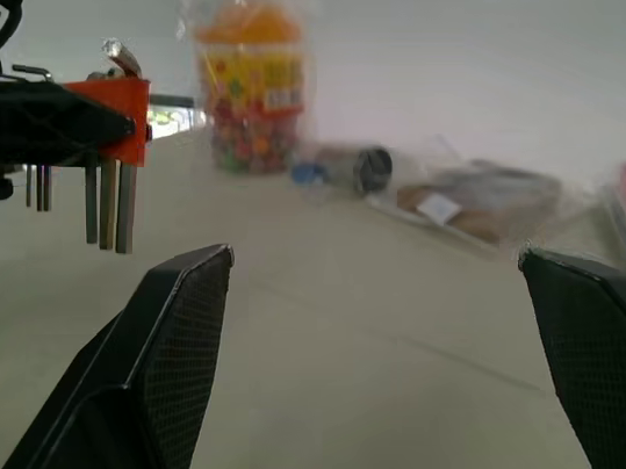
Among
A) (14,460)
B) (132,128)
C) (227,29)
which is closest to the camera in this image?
(14,460)

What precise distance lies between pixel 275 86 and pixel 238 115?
67 mm

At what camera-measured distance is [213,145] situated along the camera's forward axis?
644 mm

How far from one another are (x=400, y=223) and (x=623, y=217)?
0.717ft

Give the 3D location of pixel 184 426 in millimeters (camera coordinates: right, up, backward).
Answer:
(-20, -31, -71)

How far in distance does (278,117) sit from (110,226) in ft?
1.62

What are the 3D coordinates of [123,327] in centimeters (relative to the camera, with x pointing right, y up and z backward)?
(-2.7, -1.4, -6.5)

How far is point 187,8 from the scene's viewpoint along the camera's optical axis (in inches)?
28.05

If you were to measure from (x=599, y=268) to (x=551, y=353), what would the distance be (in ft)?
0.07

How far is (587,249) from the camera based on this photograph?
454mm

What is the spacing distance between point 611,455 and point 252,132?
60.2 cm

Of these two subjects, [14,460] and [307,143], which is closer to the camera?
[14,460]

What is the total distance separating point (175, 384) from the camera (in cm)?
6.8

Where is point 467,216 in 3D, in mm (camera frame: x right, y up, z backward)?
(167, 19, -489)

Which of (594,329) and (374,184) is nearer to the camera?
(594,329)

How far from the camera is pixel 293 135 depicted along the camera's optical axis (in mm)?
674

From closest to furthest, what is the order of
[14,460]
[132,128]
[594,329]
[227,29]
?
1. [14,460]
2. [594,329]
3. [132,128]
4. [227,29]

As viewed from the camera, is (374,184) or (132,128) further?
(374,184)

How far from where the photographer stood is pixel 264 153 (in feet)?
2.12

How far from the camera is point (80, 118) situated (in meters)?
0.15

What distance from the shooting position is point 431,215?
1.642ft

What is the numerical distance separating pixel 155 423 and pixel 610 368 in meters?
0.07

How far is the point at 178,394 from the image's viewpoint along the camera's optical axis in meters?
0.07
